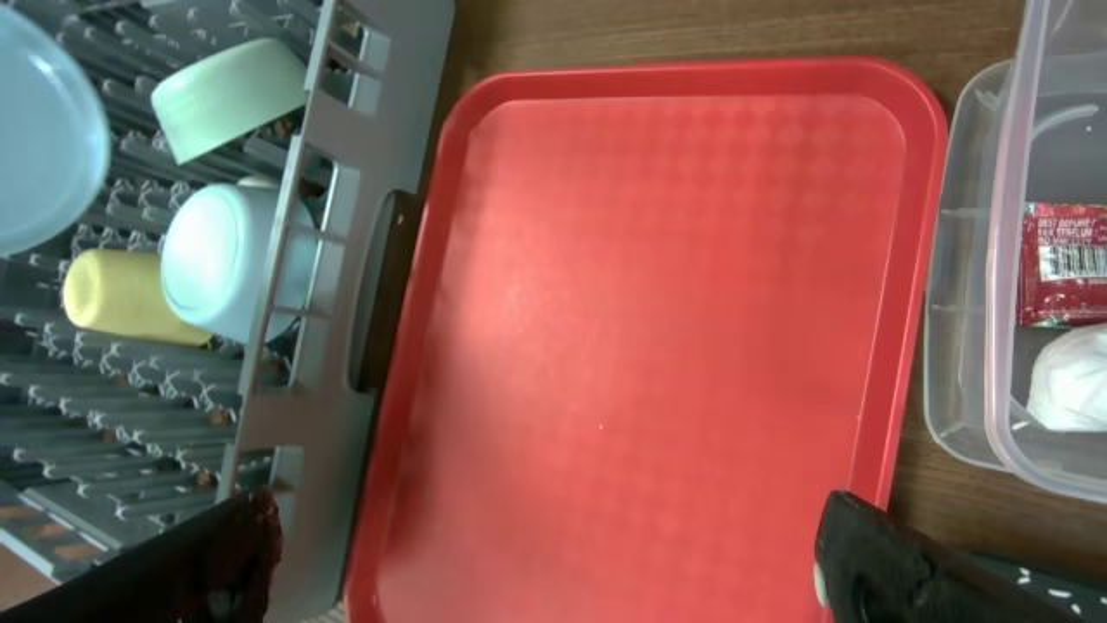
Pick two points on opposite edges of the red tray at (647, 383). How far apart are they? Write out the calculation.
Actual span ≈ 29.6 cm
Edge pixels: (406, 306), (904, 389)
Apparent span = √((904 - 406)² + (389 - 306)²) = 505 px
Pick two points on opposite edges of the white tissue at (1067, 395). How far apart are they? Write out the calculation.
Actual span ≈ 3.8 cm
Edge pixels: (1067, 333), (1067, 430)
Apparent span = 430 - 333 = 97 px
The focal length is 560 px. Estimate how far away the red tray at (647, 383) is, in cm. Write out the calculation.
Distance = focal length × actual span / apparent span = 560 × 29.6 / 505 = 32.8 cm
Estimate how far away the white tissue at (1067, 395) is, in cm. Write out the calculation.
Distance = focal length × actual span / apparent span = 560 × 3.8 / 97 = 21.9 cm
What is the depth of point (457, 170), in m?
0.398
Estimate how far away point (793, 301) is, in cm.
29.5
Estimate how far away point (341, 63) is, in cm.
35.1
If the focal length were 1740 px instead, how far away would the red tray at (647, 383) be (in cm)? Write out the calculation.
Distance = focal length × actual span / apparent span = 1740 × 29.6 / 505 = 102.0 cm
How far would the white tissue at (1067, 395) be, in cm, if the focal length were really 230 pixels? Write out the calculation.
Distance = focal length × actual span / apparent span = 230 × 3.8 / 97 = 9.0 cm
